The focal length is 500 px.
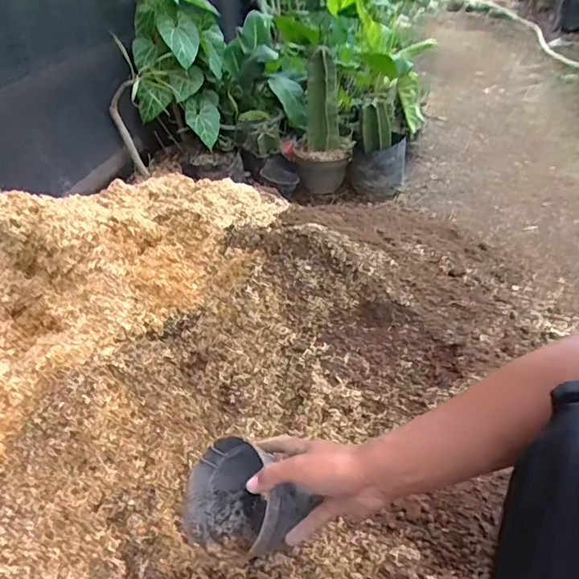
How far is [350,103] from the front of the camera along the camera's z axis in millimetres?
1721

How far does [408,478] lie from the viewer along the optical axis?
0.457 metres

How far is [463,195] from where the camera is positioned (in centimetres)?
158.2

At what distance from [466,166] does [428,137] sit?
0.272m

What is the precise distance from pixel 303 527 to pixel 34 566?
33.4 centimetres

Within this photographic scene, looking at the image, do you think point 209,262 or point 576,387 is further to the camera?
point 209,262

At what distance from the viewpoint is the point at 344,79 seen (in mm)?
1619

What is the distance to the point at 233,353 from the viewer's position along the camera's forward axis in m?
0.794

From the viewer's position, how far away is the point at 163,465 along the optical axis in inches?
27.82

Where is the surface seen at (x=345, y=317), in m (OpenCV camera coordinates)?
(0.091, 0.045, 0.809)

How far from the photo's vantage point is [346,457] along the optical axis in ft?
1.531

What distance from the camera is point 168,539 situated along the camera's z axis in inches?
26.27

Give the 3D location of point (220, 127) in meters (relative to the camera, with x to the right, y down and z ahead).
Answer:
(-0.235, -0.555, 1.699)

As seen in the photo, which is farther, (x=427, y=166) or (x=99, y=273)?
(x=427, y=166)

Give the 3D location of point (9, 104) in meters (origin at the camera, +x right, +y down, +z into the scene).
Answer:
(-0.642, -0.423, 1.137)

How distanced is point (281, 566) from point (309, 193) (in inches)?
46.14

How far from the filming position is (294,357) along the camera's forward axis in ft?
2.585

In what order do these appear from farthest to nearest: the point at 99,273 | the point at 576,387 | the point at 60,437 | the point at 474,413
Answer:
the point at 99,273, the point at 60,437, the point at 474,413, the point at 576,387

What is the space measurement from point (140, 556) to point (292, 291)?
43.8 centimetres

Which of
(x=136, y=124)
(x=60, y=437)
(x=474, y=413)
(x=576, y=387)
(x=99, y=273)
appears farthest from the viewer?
(x=136, y=124)

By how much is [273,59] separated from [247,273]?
3.387ft

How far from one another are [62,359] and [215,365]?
223 mm

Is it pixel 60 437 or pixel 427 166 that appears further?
pixel 427 166
